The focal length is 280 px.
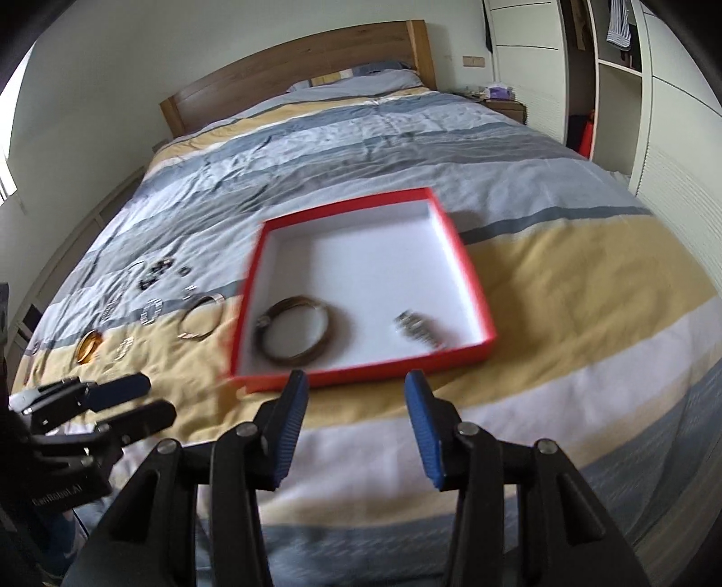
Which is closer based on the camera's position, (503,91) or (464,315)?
(464,315)

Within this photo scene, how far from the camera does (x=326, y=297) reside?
277 millimetres

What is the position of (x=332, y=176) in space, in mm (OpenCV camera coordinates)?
(-45, -232, 465)

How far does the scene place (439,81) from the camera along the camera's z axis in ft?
4.47

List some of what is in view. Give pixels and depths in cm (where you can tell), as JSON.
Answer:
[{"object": "thin gold-toned bangle", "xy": [202, 319]}, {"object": "dark bangle", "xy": [296, 333]}, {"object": "red box", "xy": [382, 259], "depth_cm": 29.4}, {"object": "wooden headboard", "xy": [289, 77], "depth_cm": 127.5}, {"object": "silver watch", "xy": [418, 331], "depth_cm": 22.8}, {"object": "amber ring", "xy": [88, 346]}]

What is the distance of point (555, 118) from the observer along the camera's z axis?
3.120 ft

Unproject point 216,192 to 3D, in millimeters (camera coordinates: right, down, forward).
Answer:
(-348, -276, 585)

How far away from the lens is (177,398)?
0.22m

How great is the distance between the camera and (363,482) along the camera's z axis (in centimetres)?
15.0

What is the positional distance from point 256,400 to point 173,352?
13.7 centimetres

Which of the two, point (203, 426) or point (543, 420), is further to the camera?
point (203, 426)

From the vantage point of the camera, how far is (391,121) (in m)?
0.70

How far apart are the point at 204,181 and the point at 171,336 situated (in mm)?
628

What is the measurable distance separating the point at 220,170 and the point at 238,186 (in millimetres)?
249

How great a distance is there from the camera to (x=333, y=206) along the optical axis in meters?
0.31

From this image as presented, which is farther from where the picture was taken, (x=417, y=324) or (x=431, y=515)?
(x=417, y=324)

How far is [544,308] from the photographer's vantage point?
205 millimetres

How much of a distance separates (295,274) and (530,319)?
24.5 centimetres
